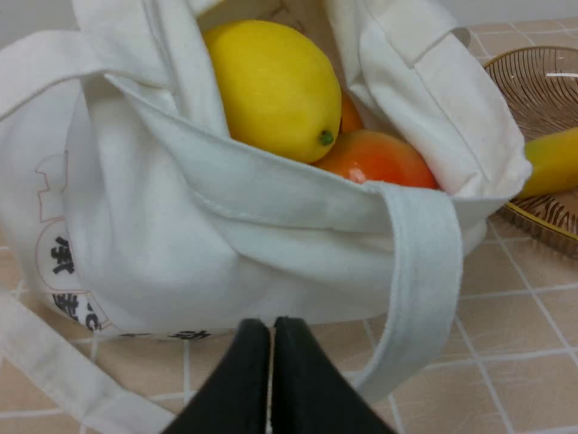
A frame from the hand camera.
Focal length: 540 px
The spot at (218, 375) and the bag seen at (161, 253): distance? Use inches. No need to be exact. 5 in
Can you tell how far the lemon seen at (273, 87) is from the camera? Use inches. No need to be exact. Approximately 9 in.
At what distance from the camera does the bag seen at (161, 253) appear? Use inches. No need to be exact. It's roughly 8 in from the lens.
The spot at (448, 403) to the lemon seen at (273, 87), how far? Use inches. No need to be exact. Close to 6 in.
Quick one: depth of the spot at (198, 361)? Use inches. No need to be exact. I'd estimate 11 in.
How far off is the spot at (198, 361) from the spot at (218, 264)? Use inches. No need to be exact. That's roughly 4 in.
How far does the spot at (416, 233) lie from the point of view of this shot? Use inches. No need to be exact. I'd estimate 6 in.
Which of these is closer to the viewer: the spot at (218, 375) or the spot at (571, 132)? The spot at (218, 375) is the nearer one.
